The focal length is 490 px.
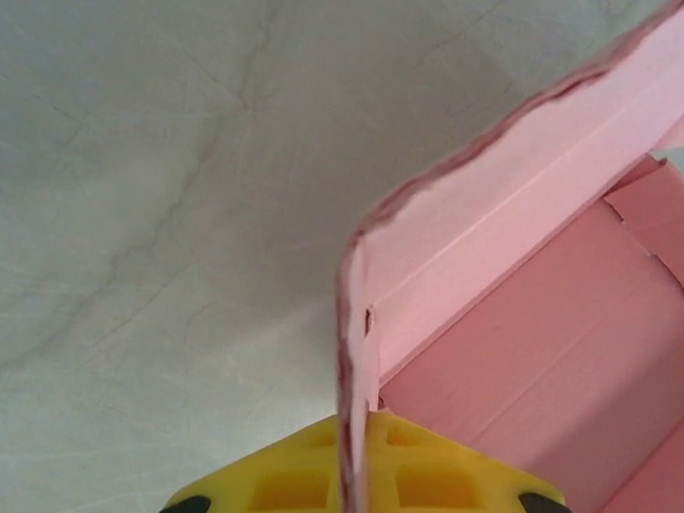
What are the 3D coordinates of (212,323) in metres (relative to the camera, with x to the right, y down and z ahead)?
(-0.047, 0.024, 0.181)

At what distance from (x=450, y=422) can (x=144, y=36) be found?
7.37 inches

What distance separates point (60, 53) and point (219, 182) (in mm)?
62

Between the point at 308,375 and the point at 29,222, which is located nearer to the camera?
the point at 29,222

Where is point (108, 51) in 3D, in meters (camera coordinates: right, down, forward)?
(-0.076, -0.066, 0.161)

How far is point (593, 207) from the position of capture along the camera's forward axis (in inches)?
8.86

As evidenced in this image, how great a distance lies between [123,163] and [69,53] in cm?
3.7

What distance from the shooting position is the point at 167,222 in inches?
6.78

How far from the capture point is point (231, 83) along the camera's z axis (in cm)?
17.3

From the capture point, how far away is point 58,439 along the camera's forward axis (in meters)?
0.170

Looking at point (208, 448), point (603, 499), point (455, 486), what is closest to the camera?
point (455, 486)

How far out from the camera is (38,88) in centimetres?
15.6

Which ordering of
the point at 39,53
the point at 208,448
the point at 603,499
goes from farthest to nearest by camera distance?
the point at 603,499
the point at 208,448
the point at 39,53

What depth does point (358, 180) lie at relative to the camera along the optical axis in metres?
0.192

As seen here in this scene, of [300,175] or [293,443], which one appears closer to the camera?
[293,443]

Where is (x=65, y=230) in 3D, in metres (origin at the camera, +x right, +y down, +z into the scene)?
(-0.090, -0.008, 0.163)

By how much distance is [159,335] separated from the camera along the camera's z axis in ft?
0.577

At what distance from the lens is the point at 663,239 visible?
21.4 centimetres

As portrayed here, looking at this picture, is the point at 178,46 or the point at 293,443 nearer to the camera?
the point at 293,443

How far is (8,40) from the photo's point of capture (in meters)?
0.152

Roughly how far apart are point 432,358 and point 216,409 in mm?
90

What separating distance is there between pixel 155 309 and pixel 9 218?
5.3cm

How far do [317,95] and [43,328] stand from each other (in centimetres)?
12.4
